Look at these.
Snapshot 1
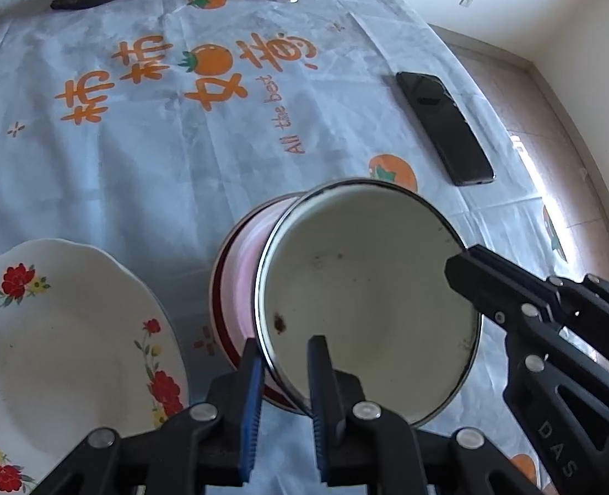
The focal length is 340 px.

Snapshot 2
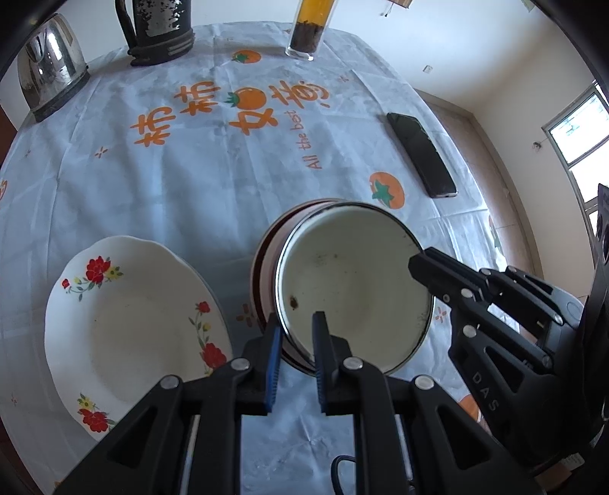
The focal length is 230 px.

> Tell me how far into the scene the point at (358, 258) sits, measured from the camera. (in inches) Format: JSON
{"estimate_in": 7}
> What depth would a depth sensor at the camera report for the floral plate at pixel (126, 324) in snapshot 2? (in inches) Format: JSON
{"estimate_in": 6}
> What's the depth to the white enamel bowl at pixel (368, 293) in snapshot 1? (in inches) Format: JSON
{"estimate_in": 7}
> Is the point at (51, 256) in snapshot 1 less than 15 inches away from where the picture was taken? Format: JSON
{"estimate": true}
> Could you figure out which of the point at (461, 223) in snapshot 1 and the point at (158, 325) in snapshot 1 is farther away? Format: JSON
{"estimate": "point at (461, 223) in snapshot 1"}
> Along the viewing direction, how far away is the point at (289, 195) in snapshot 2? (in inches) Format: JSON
{"estimate_in": 9}
